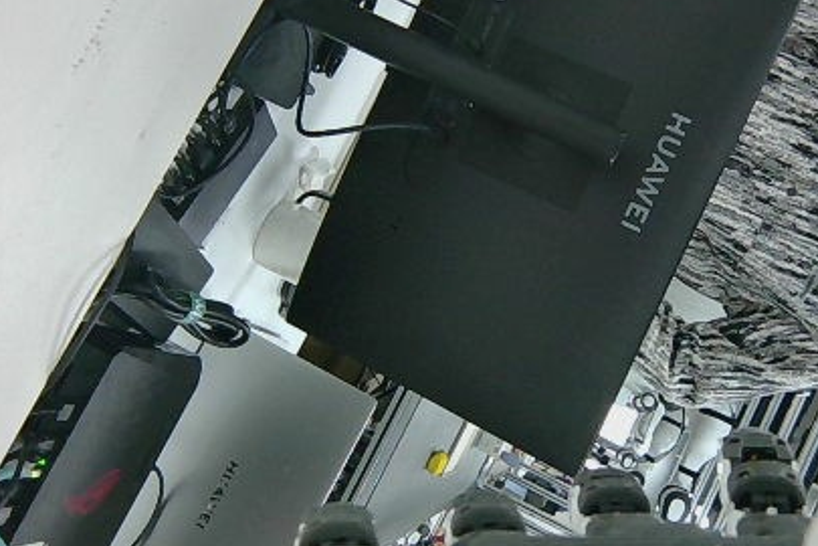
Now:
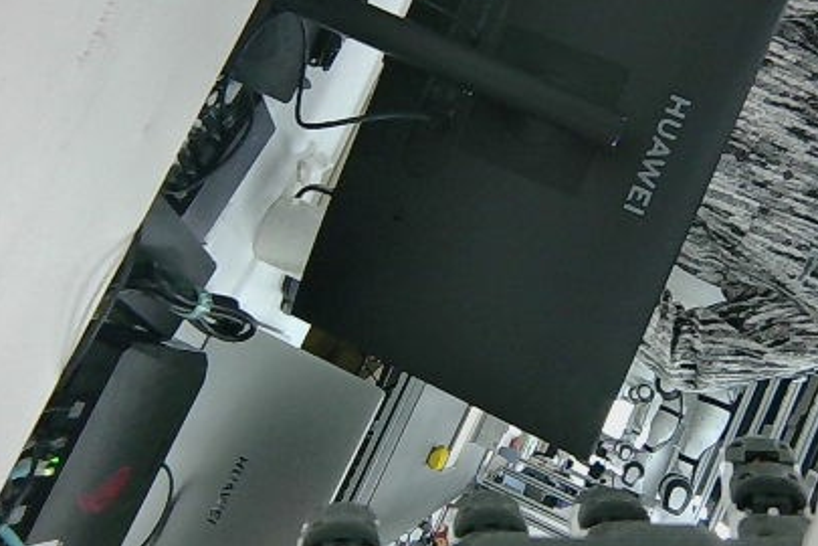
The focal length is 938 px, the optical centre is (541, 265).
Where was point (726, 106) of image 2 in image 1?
[727, 124]
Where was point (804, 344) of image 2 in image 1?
[804, 363]
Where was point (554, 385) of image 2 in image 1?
[547, 400]
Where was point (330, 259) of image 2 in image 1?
[327, 265]
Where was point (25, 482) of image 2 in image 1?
[10, 484]
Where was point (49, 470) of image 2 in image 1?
[36, 472]
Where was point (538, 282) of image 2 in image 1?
[533, 296]
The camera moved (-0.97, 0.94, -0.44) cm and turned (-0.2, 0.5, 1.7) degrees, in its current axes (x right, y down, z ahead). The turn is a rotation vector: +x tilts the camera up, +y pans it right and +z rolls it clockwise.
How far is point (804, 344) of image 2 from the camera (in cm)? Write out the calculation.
Match in image 1: (804, 363)
Lens distortion: small
With the camera's turn undone = (804, 363) rotated by (0.2, -0.5, -1.7) degrees = (798, 352)
Disparity in y = 352 − 344 = 8 px, too small to triangulate
Estimated depth ≈ 144.5 cm
